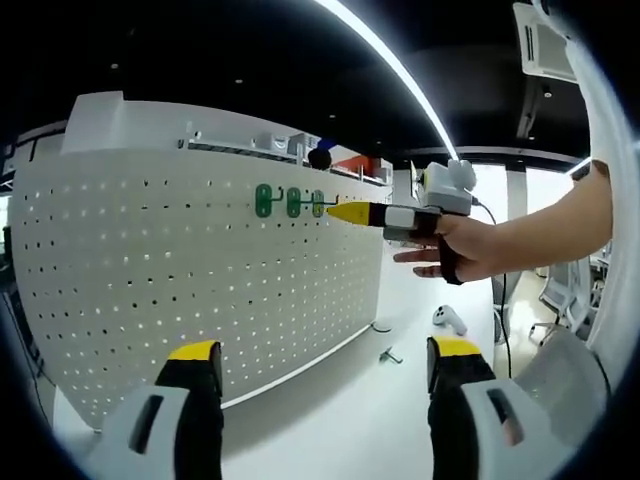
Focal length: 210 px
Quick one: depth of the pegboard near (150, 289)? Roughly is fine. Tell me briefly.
Around 7 in.
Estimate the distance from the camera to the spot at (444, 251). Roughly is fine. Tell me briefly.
It's about 10 in away.
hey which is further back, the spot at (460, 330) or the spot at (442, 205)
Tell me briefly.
The spot at (460, 330) is the farther one.
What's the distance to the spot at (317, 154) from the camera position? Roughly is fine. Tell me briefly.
That's 65 in.
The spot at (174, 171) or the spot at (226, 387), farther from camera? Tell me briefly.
The spot at (226, 387) lies farther out.
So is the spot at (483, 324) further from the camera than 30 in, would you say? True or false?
False.
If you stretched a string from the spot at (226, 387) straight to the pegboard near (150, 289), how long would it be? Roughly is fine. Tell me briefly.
7 in or so.
